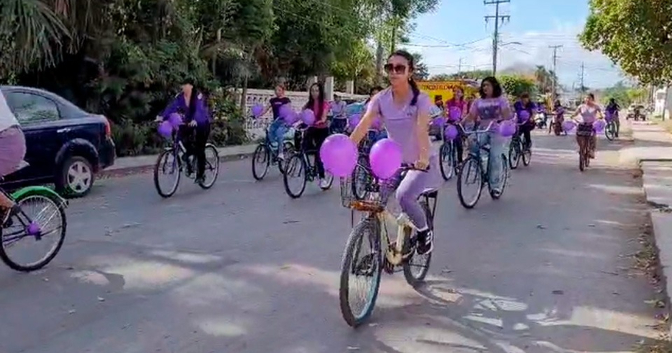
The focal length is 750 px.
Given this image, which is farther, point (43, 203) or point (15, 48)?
point (15, 48)

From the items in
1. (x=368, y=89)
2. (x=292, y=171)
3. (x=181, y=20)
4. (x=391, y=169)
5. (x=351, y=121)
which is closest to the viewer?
(x=391, y=169)

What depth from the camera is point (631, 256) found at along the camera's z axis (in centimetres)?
786

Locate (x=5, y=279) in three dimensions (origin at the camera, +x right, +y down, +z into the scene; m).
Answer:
(-2.79, 0.87, 6.32)

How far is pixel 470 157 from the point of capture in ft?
35.8

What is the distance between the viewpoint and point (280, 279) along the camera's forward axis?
6477 millimetres

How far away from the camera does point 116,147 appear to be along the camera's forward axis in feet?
57.9

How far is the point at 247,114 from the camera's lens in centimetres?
2472

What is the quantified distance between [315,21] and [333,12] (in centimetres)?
97

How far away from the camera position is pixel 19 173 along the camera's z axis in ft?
33.6

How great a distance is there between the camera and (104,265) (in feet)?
22.5

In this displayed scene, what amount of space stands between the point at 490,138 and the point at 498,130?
0.78 ft

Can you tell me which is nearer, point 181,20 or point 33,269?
point 33,269

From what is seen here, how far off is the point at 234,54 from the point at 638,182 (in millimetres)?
12818

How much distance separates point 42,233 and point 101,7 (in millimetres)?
11105

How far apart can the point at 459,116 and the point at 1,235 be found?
484 inches

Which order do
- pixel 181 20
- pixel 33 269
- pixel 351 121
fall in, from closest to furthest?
pixel 33 269
pixel 351 121
pixel 181 20

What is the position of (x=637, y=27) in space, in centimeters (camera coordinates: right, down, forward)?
(887, -437, 2205)

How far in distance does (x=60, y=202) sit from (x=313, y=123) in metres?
5.55

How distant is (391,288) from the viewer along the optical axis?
6.24 m

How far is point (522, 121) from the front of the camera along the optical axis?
56.9 ft

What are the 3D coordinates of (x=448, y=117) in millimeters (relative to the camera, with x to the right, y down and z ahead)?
(2636, -1374, 17609)

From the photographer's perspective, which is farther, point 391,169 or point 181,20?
point 181,20
